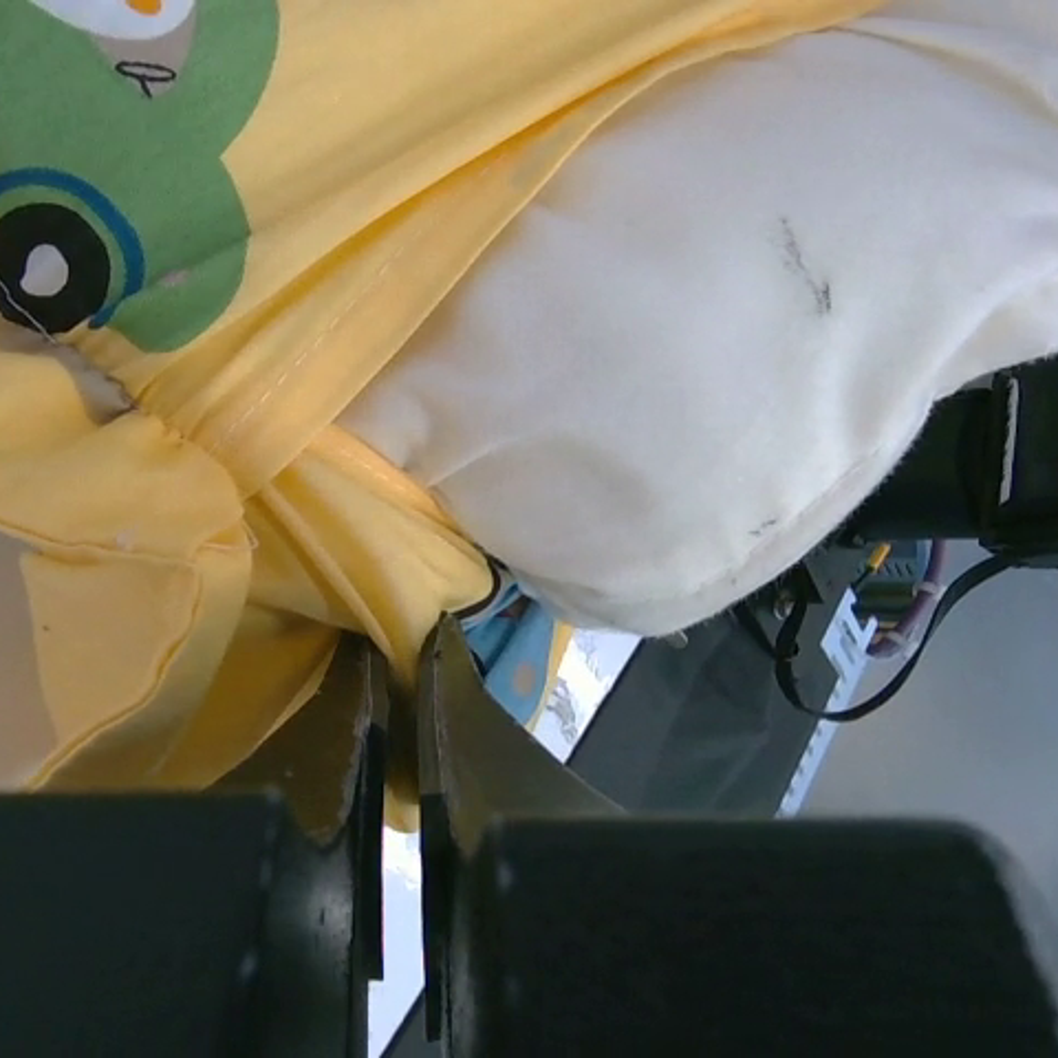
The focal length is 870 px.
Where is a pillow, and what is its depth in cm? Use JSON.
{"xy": [735, 331], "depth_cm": 11.6}
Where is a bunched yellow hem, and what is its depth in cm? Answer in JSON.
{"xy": [340, 519], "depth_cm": 11.8}
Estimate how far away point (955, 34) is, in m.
0.135
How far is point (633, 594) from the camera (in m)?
0.128
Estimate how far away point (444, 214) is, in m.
0.117
